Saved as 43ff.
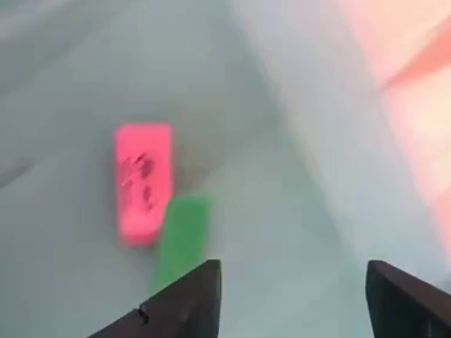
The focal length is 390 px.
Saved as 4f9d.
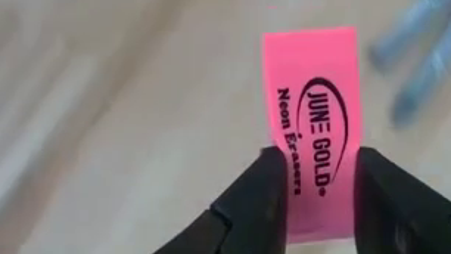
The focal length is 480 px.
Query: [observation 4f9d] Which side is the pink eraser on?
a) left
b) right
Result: b
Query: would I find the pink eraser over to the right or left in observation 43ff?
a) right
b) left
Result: b
